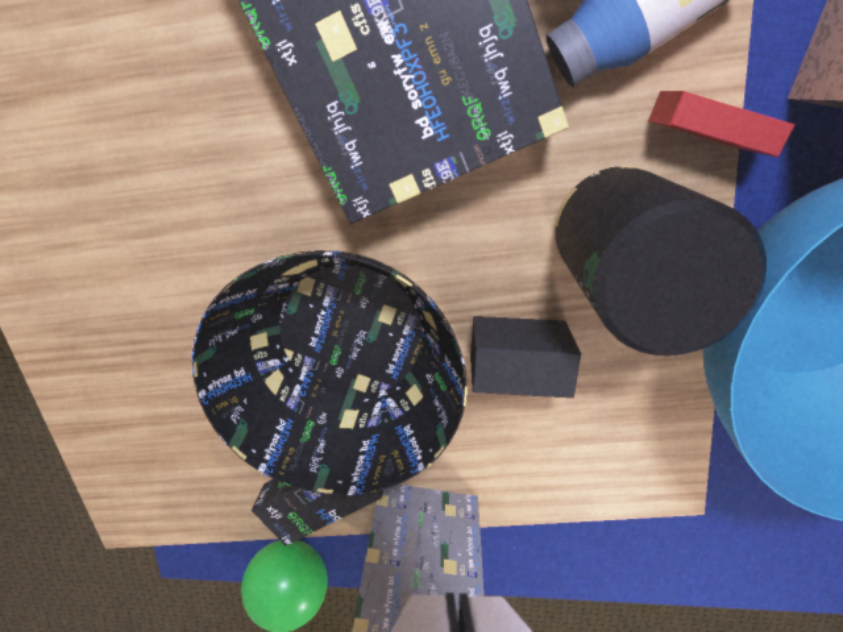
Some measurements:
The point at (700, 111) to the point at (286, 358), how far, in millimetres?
292
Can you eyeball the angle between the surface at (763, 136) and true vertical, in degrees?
90
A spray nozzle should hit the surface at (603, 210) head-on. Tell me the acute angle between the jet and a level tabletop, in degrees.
0
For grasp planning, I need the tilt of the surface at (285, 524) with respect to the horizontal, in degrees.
0
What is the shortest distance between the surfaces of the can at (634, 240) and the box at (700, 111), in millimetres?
25
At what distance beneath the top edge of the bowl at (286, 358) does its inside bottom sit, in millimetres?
70
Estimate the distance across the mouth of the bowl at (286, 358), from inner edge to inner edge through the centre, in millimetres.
155
